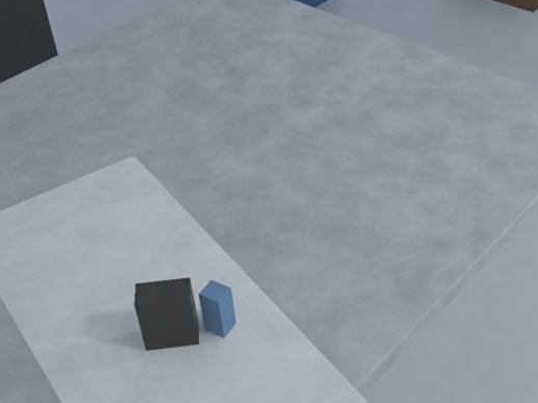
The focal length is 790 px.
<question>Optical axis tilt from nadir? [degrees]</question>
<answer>around 50°</answer>
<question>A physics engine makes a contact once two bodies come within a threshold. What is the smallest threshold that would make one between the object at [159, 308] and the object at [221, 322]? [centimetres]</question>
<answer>around 0.7 cm</answer>
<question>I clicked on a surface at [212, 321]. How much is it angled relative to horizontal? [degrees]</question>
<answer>around 90°</answer>
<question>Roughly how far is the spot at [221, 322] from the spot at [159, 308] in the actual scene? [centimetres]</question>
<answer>around 7.9 cm</answer>
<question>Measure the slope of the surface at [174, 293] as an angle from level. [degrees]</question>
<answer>around 0°</answer>
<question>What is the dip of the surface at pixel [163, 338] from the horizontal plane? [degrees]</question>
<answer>around 90°</answer>
